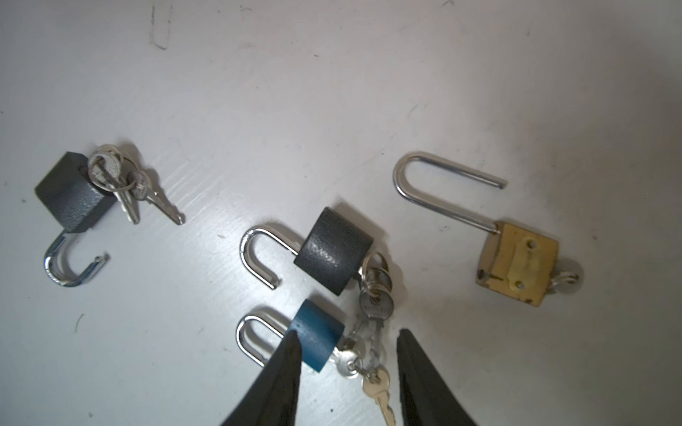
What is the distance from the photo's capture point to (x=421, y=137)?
0.122 m

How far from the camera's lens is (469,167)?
12.0 cm

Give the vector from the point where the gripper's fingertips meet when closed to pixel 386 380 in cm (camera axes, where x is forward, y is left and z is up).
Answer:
(2.7, -2.0, -3.2)

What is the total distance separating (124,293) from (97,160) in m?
0.070

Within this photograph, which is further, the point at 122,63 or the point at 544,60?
the point at 122,63

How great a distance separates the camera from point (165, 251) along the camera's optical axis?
13.4 cm

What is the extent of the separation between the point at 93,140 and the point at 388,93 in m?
0.172

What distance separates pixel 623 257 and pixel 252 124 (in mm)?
195

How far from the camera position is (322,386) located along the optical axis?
12.5cm

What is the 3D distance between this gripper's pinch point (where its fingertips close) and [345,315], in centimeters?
3.0

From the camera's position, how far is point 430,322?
12.0 cm

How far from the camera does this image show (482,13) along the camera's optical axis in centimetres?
12.1

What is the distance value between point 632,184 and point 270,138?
180 mm

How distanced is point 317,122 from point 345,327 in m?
0.102

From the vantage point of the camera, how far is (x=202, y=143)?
0.438 ft

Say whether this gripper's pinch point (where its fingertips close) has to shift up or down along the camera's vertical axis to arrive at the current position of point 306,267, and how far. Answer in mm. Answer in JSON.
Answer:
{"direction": "up", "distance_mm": 23}

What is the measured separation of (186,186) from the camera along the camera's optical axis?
5.27 inches

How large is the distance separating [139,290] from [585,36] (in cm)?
26.6

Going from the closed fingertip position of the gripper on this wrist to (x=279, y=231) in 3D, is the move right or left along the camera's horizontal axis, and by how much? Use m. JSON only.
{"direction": "left", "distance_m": 0.037}

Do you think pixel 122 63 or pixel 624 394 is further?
pixel 122 63

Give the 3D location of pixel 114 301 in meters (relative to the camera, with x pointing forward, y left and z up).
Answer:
(0.137, 0.135, -0.051)

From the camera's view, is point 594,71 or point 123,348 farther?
point 123,348

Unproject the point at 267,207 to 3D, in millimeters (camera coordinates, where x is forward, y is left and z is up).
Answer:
(129, 45, 0)

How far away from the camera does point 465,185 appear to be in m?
0.120

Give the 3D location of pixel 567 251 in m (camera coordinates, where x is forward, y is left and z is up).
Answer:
(0.115, -0.105, -0.020)
